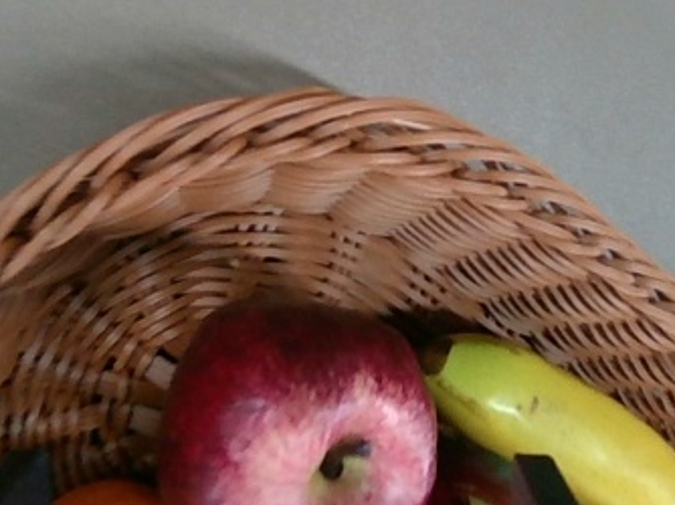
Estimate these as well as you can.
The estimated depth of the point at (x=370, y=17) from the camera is 25cm.
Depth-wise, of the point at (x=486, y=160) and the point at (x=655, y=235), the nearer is the point at (x=486, y=160).
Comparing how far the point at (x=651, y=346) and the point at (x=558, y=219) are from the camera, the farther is the point at (x=651, y=346).
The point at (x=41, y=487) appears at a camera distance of 15cm.
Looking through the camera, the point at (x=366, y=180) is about 21cm away.
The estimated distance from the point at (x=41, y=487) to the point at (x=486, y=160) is 13cm.
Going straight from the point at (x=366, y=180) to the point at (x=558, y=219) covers 6cm.
